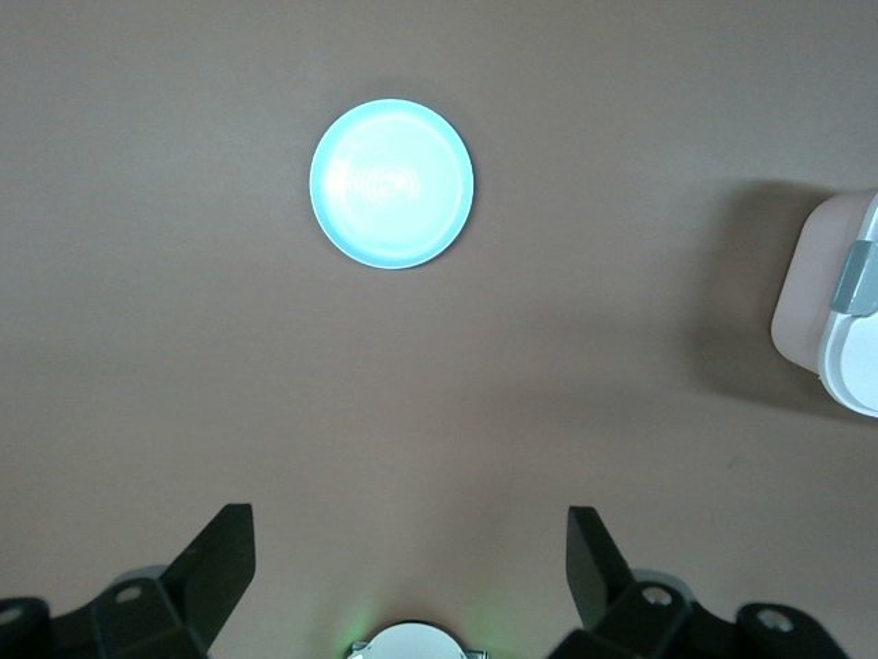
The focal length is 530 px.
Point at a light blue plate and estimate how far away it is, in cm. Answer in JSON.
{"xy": [391, 168], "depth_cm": 59.9}
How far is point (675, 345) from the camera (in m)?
0.638
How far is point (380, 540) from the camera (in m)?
0.700
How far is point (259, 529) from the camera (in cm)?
70.3
